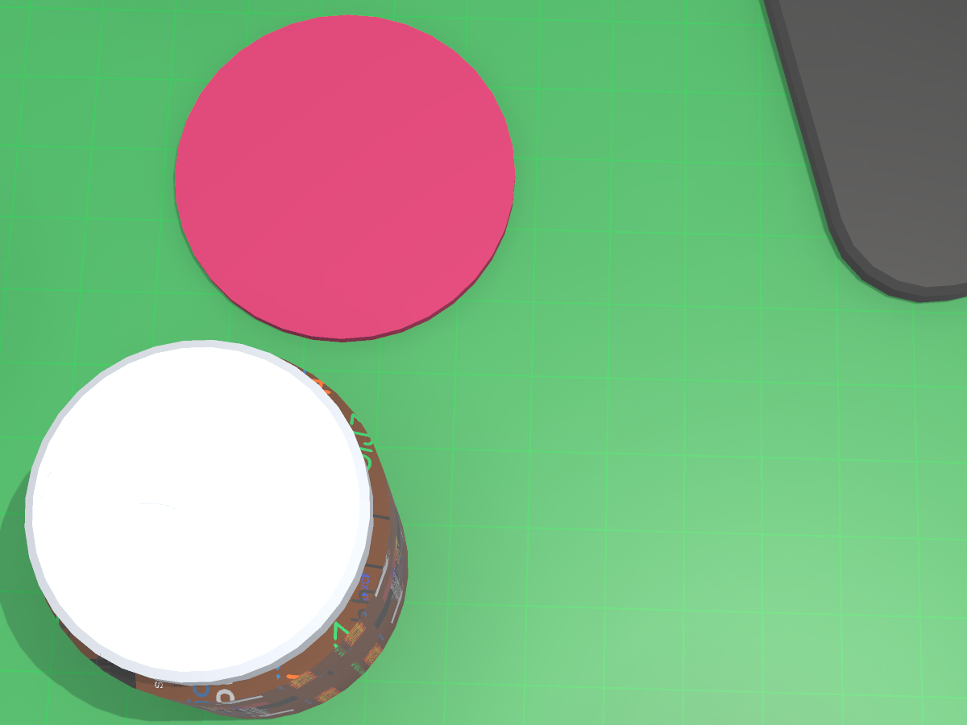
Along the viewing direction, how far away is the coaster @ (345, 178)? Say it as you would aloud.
twenty inches
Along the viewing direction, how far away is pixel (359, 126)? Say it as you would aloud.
twenty inches
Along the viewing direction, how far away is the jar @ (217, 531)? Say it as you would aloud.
fifteen inches
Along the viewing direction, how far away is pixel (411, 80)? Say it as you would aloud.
twenty inches
